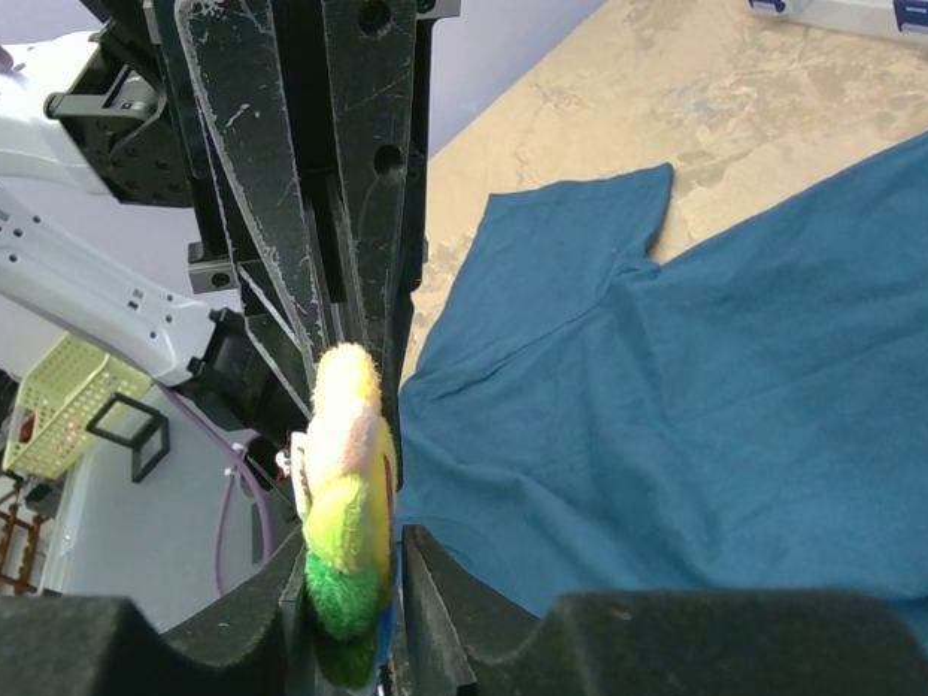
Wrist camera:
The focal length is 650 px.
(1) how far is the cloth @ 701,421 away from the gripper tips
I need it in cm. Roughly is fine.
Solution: approximately 29 centimeters
